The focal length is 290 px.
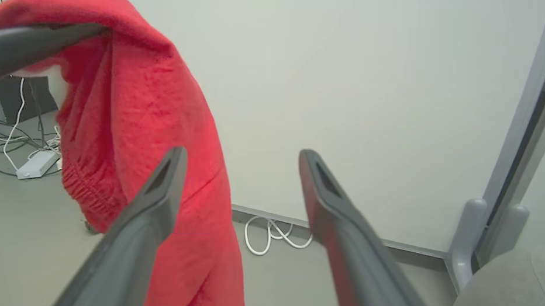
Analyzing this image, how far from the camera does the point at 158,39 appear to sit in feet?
0.401

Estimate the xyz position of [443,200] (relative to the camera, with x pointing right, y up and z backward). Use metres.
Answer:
(0.379, -0.105, -0.669)

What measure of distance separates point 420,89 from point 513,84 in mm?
154

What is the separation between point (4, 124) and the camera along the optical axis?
1364 mm

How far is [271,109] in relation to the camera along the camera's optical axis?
27.00 inches

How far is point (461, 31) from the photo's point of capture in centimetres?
52.7

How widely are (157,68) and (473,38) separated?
600 mm

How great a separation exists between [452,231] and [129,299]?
78.9cm

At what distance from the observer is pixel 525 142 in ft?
1.908

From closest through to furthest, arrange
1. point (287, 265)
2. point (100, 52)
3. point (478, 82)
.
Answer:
1. point (100, 52)
2. point (478, 82)
3. point (287, 265)

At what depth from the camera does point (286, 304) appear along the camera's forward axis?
655 mm

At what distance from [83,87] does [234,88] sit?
0.569m

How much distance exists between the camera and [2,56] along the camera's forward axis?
10.2 cm

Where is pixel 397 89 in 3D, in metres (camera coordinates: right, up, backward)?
(0.251, 0.130, -0.596)

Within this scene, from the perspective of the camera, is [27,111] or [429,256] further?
[27,111]

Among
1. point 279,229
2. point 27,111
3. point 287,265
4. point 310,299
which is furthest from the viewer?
point 27,111

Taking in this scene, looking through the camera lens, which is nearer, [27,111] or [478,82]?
[478,82]

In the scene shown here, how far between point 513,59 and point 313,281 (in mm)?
615

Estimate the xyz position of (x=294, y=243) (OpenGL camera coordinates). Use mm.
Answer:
(60, -256, -827)

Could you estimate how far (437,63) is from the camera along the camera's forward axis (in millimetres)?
559

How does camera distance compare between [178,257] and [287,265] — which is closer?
[178,257]

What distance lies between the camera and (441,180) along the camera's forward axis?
651 millimetres

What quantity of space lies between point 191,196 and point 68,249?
823 mm
